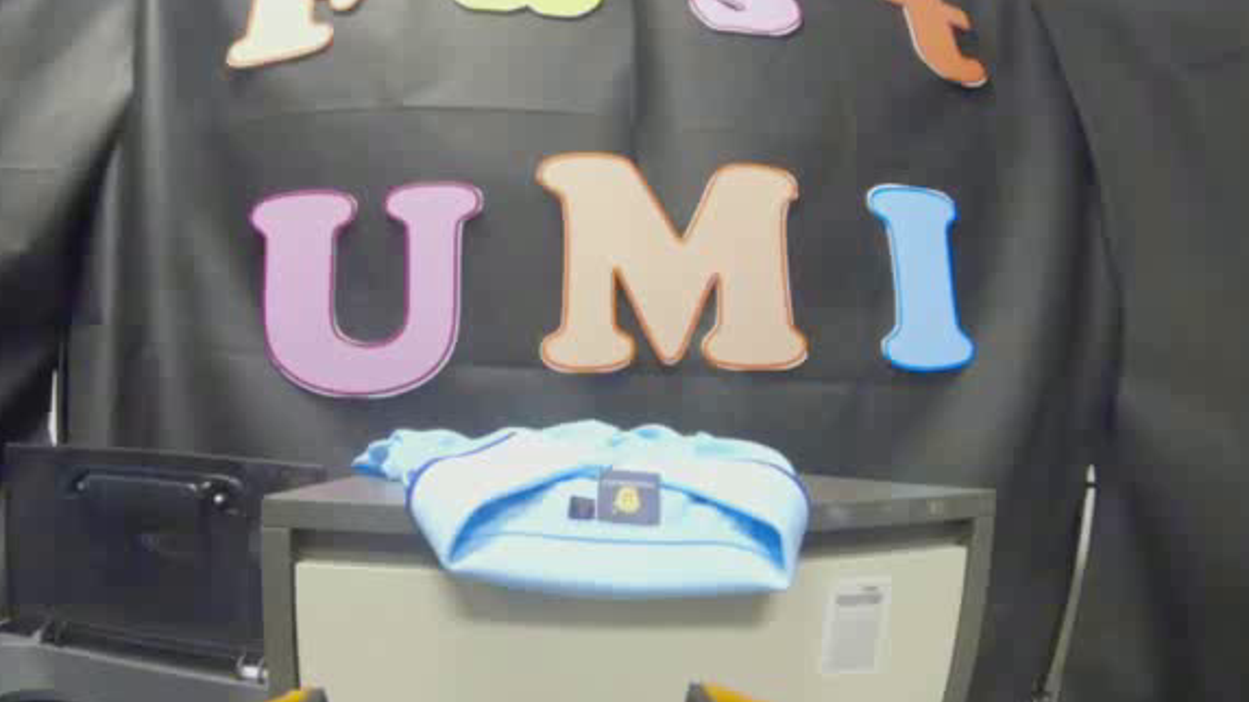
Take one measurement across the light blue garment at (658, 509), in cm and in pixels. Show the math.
True span ≈ 16.6 cm
Edge pixels: (410, 509), (807, 509)
Span in pixels = 807 - 410 = 397 px
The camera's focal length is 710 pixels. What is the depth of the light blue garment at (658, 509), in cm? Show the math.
Depth = focal length * true span / span in pixels = 710 * 16.6 / 397 = 29.7 cm
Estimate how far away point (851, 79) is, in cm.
88.4
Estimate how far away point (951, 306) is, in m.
0.878
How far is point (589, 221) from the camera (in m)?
0.850
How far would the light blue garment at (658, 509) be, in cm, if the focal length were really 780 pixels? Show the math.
Depth = focal length * true span / span in pixels = 780 * 16.6 / 397 = 32.6 cm
